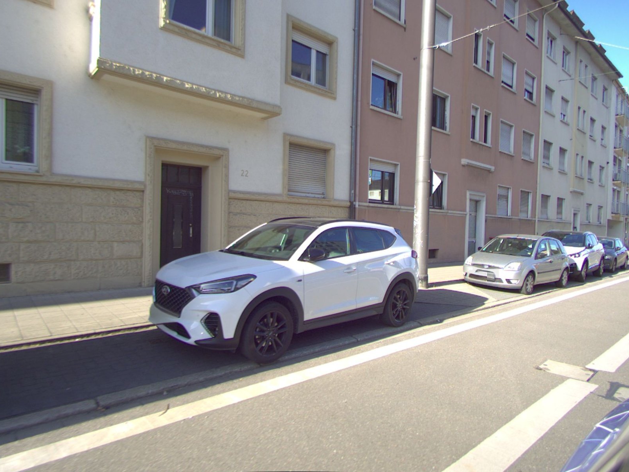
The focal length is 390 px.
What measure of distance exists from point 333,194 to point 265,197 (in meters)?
2.47

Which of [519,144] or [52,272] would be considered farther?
[519,144]

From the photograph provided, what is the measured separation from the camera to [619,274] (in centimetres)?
1569

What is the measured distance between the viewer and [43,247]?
6.79m

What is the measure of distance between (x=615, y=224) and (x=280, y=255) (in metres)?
46.7

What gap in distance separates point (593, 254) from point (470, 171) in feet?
18.3

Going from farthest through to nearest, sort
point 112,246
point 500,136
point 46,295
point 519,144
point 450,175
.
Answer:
point 519,144
point 500,136
point 450,175
point 112,246
point 46,295

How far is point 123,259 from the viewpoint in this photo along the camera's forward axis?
25.5 ft

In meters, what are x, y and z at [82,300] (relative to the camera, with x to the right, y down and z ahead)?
(-3.95, 1.06, 6.46)

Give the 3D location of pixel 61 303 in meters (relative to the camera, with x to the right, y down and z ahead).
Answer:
(-4.11, 1.06, 6.16)

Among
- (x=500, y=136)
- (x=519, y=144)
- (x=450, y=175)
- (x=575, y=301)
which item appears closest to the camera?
(x=575, y=301)

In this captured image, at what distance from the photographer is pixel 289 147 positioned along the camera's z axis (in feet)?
34.3

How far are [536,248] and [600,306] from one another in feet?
8.34

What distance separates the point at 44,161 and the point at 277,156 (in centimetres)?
532

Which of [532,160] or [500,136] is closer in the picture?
[500,136]

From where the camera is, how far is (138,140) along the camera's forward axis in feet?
25.8

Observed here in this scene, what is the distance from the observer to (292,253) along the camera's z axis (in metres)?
4.91

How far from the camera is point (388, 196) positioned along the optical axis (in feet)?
46.7

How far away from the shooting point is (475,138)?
1724 centimetres

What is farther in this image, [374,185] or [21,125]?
[374,185]

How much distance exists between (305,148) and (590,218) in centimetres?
2845

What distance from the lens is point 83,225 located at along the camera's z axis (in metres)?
7.24

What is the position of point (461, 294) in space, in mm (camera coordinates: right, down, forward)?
(3378, 1298, 9192)
